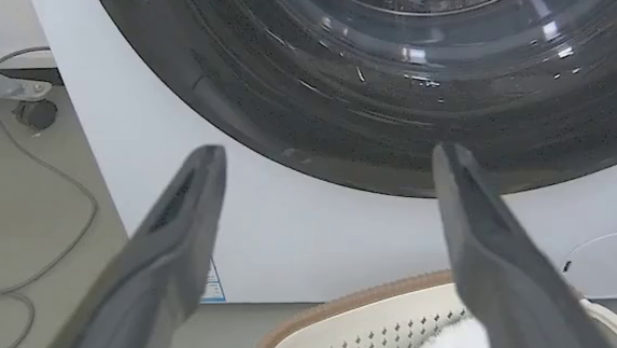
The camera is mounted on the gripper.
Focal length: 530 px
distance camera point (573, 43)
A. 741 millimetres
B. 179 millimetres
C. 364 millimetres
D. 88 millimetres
C. 364 millimetres

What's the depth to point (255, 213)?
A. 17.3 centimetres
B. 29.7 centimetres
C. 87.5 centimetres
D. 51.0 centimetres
D. 51.0 centimetres

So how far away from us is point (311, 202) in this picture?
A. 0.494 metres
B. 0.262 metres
A. 0.494 metres

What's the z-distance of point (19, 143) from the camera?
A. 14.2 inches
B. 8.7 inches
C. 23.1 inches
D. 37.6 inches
D. 37.6 inches

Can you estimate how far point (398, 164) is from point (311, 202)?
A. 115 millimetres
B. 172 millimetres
A. 115 millimetres

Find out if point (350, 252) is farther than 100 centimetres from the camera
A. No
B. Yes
A. No

